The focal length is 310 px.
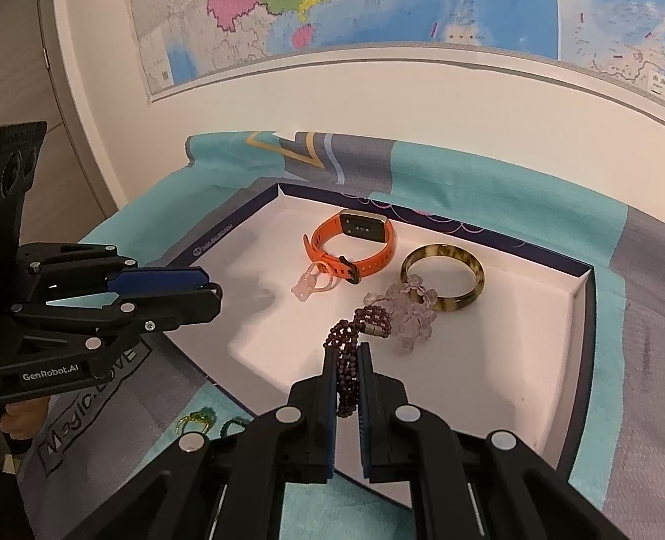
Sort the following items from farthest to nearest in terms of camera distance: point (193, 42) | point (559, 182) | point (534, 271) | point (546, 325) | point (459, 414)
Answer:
point (193, 42) → point (559, 182) → point (534, 271) → point (546, 325) → point (459, 414)

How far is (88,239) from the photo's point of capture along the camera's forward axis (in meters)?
0.375

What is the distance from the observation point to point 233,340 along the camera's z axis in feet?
0.675

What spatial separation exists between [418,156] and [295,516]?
31.9 cm

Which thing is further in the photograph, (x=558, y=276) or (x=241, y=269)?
(x=241, y=269)

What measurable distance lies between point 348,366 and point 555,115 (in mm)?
273

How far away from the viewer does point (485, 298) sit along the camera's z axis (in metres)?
0.197

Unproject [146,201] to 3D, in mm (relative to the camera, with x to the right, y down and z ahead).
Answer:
(-300, -111, 428)

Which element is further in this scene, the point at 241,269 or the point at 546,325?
the point at 241,269

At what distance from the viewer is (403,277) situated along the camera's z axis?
21.5cm

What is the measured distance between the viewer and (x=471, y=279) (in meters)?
0.211

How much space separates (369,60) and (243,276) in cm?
25.6

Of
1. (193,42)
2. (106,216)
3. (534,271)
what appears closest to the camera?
(534,271)

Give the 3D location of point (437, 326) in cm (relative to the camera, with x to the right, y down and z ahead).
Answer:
(6.7, 3.6, 18.8)

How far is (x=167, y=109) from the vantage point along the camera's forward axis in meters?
0.552

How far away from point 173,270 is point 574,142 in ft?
1.086

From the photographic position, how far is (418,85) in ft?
0.864

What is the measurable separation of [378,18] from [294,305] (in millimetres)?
289

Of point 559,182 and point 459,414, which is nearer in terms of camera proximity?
point 459,414

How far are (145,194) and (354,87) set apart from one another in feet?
1.251

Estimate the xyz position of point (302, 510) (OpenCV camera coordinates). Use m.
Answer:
(-0.016, 0.119, 0.120)

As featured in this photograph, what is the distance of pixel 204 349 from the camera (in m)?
0.203

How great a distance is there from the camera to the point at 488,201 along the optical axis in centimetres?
27.3
